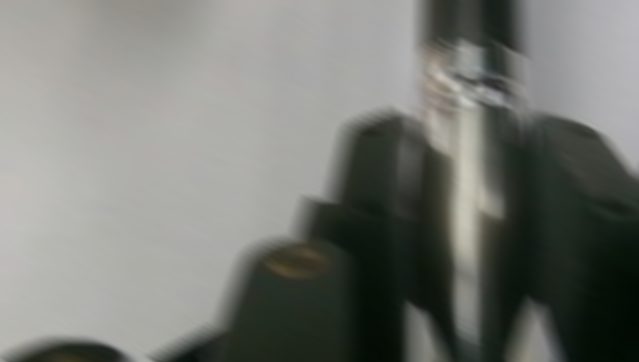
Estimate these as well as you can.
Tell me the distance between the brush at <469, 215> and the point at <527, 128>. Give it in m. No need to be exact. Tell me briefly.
Estimated: 0.02 m.

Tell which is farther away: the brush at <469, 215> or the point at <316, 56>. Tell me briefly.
The point at <316, 56> is farther.

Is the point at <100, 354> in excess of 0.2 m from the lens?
No.

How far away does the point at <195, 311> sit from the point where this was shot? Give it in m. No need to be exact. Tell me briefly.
It's roughly 0.18 m from the lens.

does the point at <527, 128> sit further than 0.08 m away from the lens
Yes.

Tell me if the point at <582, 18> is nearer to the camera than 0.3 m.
Yes.

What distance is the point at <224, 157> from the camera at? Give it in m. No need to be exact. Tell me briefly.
I'd say 0.18 m.

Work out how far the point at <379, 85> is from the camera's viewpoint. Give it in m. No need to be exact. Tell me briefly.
Roughly 0.18 m.

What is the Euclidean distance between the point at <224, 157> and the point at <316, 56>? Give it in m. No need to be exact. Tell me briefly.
Looks like 0.04 m.

